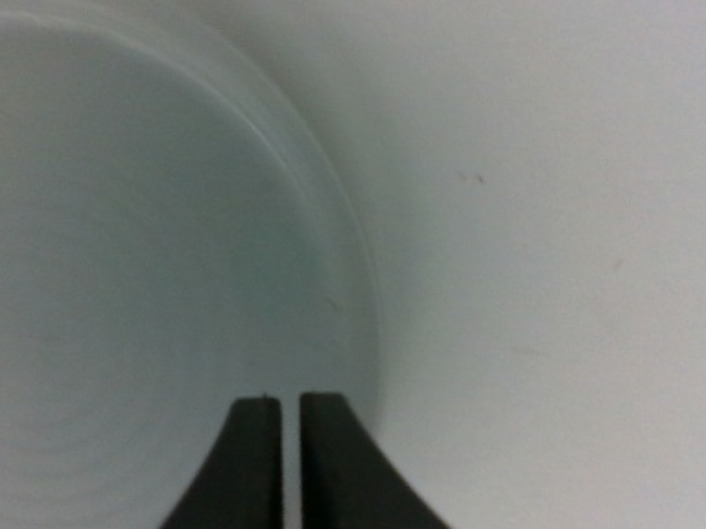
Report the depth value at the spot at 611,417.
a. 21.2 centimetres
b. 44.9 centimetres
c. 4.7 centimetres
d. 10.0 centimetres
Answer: a.
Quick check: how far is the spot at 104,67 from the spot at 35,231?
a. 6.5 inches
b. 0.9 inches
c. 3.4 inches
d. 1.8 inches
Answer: d.
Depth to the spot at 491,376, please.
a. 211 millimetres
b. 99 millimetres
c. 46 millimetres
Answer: a.
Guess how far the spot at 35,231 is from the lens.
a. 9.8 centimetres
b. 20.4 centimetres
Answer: b.
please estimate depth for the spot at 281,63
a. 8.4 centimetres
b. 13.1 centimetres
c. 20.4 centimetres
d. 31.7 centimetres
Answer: c.
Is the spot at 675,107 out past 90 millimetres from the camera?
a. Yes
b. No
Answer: a.
